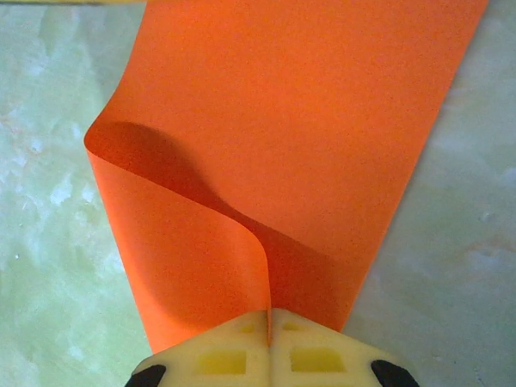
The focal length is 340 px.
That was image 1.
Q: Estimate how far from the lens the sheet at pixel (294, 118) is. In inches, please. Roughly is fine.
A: 4
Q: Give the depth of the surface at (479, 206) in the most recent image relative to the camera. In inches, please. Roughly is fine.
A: 3
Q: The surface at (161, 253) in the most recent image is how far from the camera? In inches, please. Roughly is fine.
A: 4
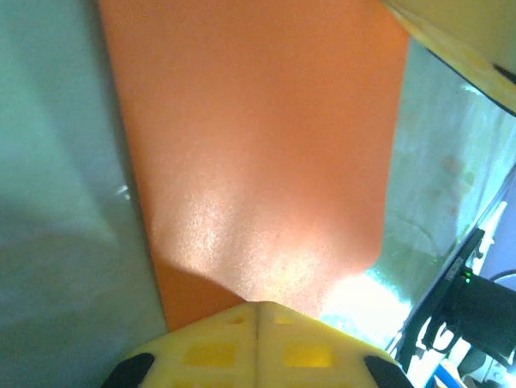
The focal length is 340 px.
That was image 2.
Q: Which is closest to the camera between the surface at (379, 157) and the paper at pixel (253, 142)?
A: paper at pixel (253, 142)
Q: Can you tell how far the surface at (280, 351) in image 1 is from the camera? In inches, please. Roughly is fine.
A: 3
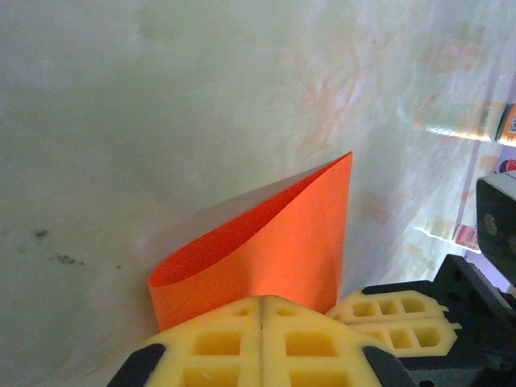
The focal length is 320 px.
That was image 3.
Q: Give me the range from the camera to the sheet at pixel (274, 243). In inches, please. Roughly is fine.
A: 4
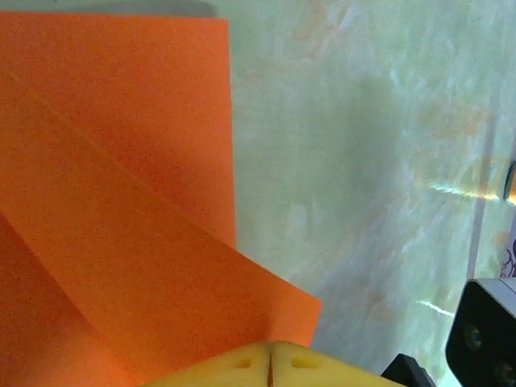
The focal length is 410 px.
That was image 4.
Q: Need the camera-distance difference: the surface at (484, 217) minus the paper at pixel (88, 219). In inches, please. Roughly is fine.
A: 13
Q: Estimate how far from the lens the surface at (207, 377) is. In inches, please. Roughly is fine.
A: 3
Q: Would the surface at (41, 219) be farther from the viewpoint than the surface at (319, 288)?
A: no
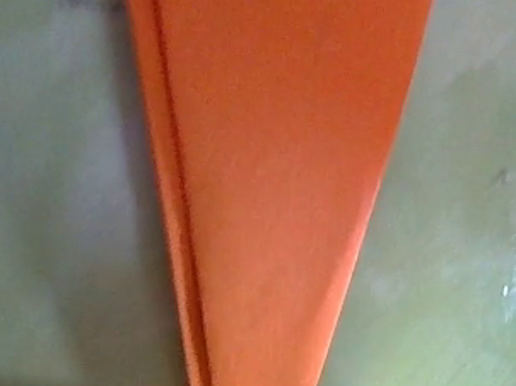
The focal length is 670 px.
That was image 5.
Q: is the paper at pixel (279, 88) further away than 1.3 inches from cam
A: yes
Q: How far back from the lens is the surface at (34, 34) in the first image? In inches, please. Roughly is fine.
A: 5
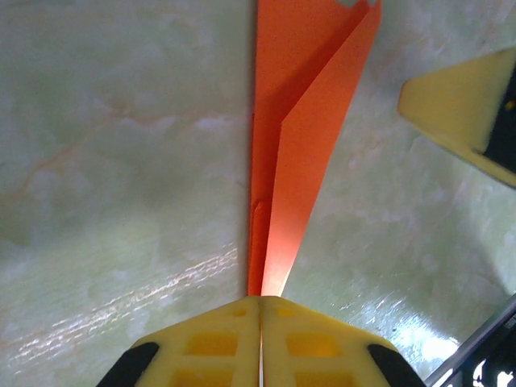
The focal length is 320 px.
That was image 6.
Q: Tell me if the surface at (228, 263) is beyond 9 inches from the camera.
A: no
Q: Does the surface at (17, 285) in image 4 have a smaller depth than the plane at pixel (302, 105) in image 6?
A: yes
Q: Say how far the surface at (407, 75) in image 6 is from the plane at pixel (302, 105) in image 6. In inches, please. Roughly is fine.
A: 3
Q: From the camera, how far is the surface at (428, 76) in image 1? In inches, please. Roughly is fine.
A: 3
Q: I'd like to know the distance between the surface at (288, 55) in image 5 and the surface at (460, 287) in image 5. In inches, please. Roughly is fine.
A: 2
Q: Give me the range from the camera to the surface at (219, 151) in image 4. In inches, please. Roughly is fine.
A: 4
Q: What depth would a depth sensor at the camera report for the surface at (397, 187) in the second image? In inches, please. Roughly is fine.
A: 6
